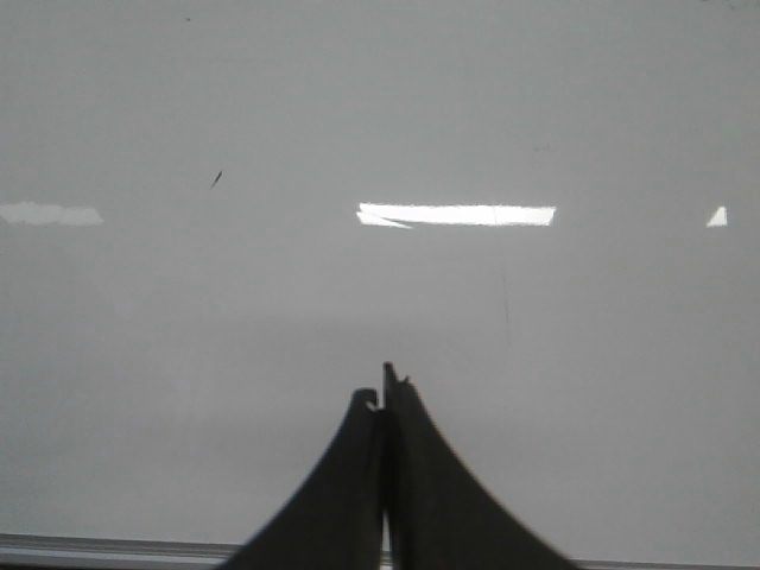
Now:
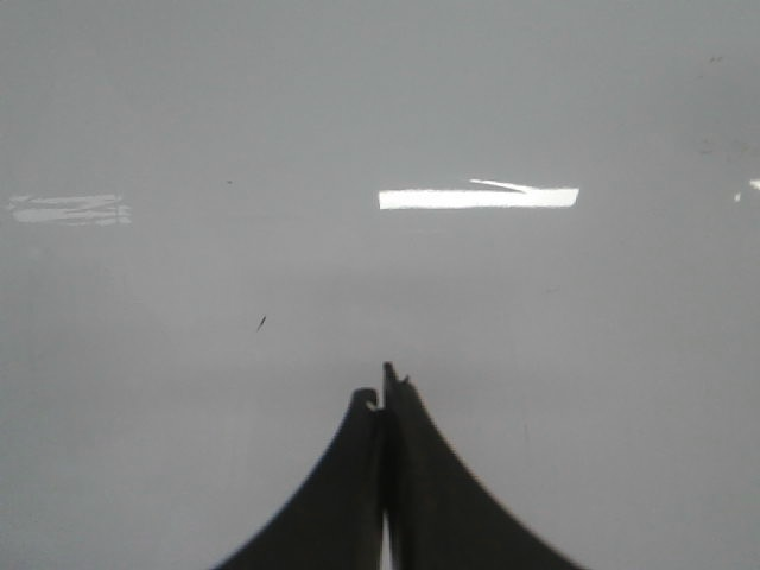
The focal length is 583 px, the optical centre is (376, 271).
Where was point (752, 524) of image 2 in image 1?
[754, 407]
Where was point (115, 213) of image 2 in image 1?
[59, 54]
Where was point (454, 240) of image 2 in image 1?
[434, 91]
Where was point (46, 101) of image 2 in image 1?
out of view
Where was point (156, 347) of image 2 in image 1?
[96, 204]
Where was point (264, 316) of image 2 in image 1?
[220, 171]
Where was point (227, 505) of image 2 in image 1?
[168, 384]
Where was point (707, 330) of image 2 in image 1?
[705, 193]
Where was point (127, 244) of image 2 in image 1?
[70, 88]
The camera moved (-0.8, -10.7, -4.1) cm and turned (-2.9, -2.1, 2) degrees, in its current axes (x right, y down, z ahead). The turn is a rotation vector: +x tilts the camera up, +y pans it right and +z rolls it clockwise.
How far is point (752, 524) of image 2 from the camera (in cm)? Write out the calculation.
Match in image 1: (754, 407)
Lens distortion: small
Without the rotation = (754, 407) rotated by (2.9, 2.1, -2) degrees = (785, 365)
Shift in y = 365 - 524 = -159 px
Pixels from centre = 365 - 271 = 94 px
Depth = (focal length * move down - pixels from centre * move ahead) / shift = (583 * (-10.7) - 94 * (-4.1)) / (-159) = (-6238.1 - (-385.4)) / (-159) = -5852.7 / (-159) = 36.8 cm
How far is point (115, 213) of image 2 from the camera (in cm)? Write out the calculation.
Match in image 1: (59, 54)
Lens distortion: small
Without the rotation = (59, 54) rotated by (2.9, 2.1, -2) degrees = (72, 35)
Shift in y = 35 - 213 = -178 px
Pixels from centre = 35 - 271 = -236 px
Depth = (focal length * move down - pixels from centre * move ahead) / shift = (583 * (-10.7) - (-236) * (-4.1)) / (-178) = (-6238.1 - 967.6) / (-178) = -7205.7 / (-178) = 40.5 cm
